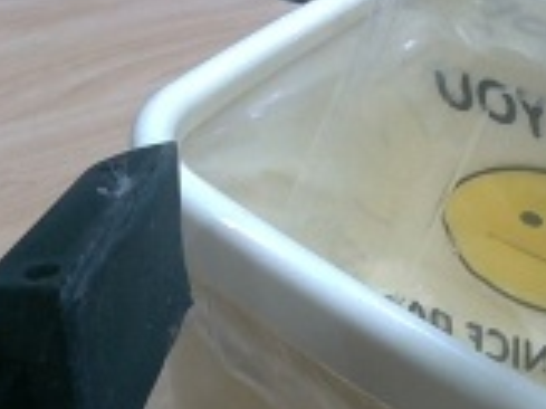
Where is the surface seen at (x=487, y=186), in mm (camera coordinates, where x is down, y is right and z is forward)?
(-7, 83, 275)

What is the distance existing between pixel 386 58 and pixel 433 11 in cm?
2.3

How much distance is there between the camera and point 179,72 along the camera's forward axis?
429 millimetres

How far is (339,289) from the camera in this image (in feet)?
0.419

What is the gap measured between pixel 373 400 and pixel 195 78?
0.272ft

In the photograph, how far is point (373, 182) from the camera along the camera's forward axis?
27.8 centimetres

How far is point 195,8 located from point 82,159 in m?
0.163

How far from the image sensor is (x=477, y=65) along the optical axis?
0.254 metres

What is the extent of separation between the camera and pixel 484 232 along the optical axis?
0.286 meters

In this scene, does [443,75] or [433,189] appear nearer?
[443,75]

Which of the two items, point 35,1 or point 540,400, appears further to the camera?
point 35,1

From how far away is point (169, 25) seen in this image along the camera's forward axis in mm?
464

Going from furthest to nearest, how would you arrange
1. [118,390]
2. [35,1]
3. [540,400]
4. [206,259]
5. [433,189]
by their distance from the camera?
[35,1], [433,189], [206,259], [540,400], [118,390]

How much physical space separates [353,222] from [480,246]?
0.180 ft

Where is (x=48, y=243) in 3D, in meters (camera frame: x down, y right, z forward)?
(0.004, -0.023, 0.078)

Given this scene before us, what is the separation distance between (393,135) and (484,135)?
34 mm

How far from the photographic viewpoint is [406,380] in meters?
0.122

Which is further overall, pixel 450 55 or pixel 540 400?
pixel 450 55

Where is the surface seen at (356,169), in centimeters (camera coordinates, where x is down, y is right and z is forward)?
(-1.3, 3.1, 26.2)

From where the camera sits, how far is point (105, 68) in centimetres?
42.4

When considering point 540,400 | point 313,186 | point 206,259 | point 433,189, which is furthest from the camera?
point 433,189

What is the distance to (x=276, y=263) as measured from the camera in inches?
5.22

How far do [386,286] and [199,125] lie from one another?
163 mm
